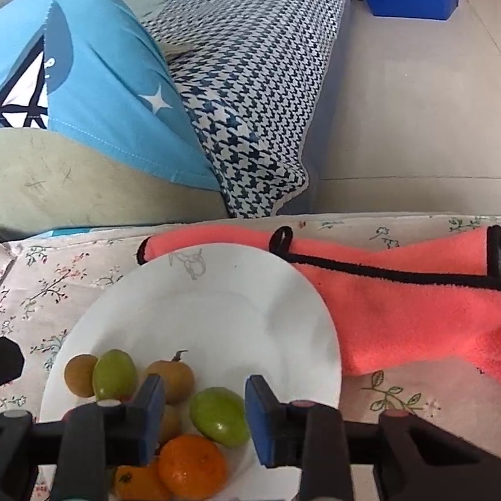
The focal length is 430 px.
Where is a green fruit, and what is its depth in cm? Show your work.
Location: (217, 409)
Edges: (213, 388), (223, 446)
Span in pixels = sqrt((223 - 213)^2 + (446 - 388)^2) = 59 px
Real span: about 3.0 cm
Distance = focal length * real span / span in pixels = 430 * 3.0 / 59 = 21.9 cm
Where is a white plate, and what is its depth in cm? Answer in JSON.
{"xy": [242, 313], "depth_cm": 26.6}
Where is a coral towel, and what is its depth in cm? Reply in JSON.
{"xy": [457, 295], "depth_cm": 18.0}
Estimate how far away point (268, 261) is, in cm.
26.6
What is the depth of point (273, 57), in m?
0.577
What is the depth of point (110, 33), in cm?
27.9
